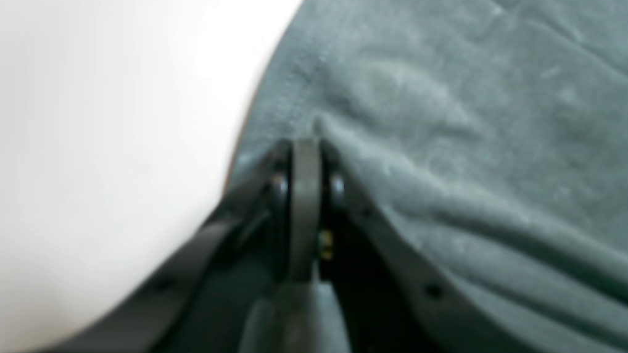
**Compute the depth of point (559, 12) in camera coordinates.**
Its depth is about 13.6cm.

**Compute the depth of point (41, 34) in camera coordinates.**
Its depth is about 10.8cm.

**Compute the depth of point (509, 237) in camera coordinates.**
Its depth is about 13.0cm.

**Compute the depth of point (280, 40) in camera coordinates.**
Its depth is about 12.2cm.

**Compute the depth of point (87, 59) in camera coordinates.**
Its depth is about 11.0cm.

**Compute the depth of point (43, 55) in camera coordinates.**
Its depth is about 10.8cm.

